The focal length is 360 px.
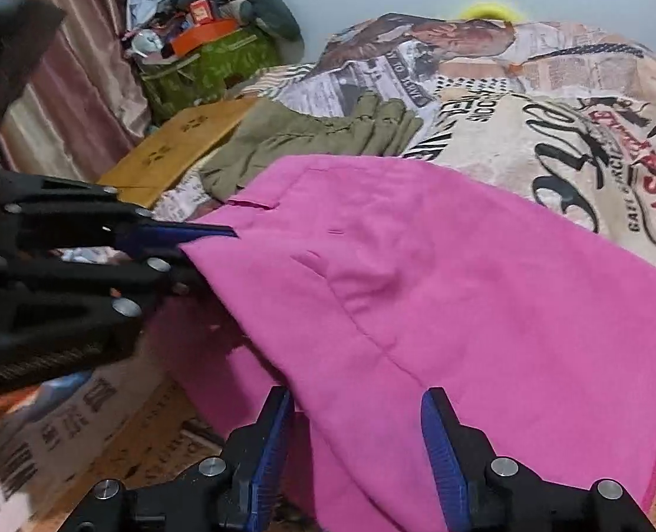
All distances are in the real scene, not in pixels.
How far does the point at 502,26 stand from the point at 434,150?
49.1 cm

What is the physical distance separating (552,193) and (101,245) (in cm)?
28.5

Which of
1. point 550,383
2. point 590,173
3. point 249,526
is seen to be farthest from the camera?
point 590,173

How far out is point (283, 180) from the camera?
10.39 inches

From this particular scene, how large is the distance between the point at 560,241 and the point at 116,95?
194.1 cm

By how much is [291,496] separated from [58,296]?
0.325 ft

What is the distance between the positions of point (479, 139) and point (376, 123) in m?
0.136

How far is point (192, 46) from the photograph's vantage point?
1227 mm

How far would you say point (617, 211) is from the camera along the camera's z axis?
217 millimetres

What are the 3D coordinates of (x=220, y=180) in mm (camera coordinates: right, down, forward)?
(-136, -111, 442)

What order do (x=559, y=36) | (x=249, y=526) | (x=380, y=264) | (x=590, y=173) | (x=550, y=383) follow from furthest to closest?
(x=559, y=36) → (x=590, y=173) → (x=380, y=264) → (x=550, y=383) → (x=249, y=526)

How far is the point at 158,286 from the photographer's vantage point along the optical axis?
113 mm

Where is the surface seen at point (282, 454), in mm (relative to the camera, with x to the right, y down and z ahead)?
(-14, 52, 91)

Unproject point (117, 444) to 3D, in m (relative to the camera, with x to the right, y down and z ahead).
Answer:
(-0.098, 0.077, 0.130)

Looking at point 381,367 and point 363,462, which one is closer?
point 363,462

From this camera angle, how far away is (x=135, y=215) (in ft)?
0.462

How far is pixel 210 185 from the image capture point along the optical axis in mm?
446

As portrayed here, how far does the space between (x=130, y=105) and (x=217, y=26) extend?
604 millimetres

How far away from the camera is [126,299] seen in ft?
0.319

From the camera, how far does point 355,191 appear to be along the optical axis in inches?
9.02

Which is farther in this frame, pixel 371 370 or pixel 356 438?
pixel 371 370

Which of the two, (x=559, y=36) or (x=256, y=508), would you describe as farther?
(x=559, y=36)

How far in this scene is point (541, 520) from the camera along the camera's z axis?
0.047 meters
